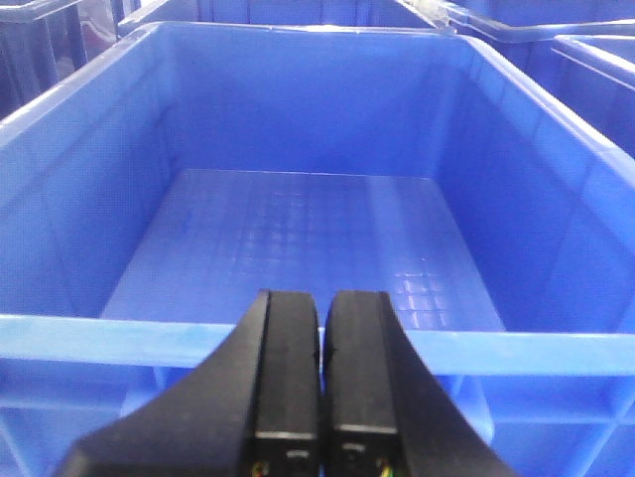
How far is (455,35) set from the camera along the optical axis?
0.495m

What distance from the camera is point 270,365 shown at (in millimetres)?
95

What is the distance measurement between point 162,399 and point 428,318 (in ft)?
1.063

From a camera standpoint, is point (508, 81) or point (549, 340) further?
point (508, 81)

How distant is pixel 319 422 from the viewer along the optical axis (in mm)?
79

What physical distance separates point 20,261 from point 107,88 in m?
0.152

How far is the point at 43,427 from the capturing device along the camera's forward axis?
0.162 m

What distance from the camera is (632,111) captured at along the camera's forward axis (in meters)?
0.415

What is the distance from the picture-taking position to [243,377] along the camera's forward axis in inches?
3.35

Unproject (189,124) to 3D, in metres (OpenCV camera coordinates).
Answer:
(-0.127, -0.099, 0.532)

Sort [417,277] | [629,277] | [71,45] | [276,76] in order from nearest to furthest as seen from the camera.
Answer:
[629,277], [417,277], [276,76], [71,45]

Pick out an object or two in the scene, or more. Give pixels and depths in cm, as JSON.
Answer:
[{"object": "empty blue crate", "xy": [299, 239], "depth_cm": 45.7}]

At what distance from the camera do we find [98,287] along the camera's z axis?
35.5cm

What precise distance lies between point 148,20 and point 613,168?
0.553 meters

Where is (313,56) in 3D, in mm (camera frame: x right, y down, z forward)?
(7, -163, 500)

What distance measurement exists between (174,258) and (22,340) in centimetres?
28.8

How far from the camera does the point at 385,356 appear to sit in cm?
9.7

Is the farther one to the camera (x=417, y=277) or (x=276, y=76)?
(x=276, y=76)
